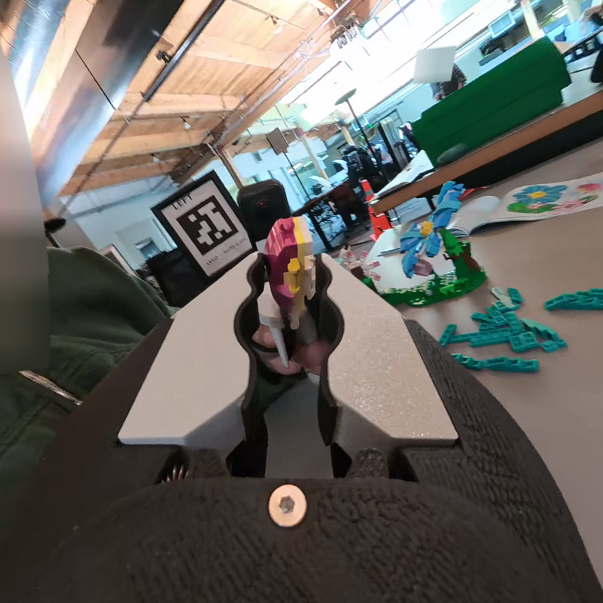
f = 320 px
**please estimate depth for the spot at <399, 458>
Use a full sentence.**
The distance from the camera to the spot at <399, 458> is 6.5 cm.

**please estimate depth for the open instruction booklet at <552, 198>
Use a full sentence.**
The distance from the camera to the open instruction booklet at <552, 198> is 45.4 cm.

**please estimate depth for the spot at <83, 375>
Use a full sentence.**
The distance from the camera to the spot at <83, 375> is 28.0 cm.

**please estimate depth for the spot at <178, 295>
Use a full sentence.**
The distance from the camera to the spot at <178, 295> is 225.8 cm.

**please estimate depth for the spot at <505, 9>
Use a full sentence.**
The distance from the camera to the spot at <505, 9> is 472.5 cm.

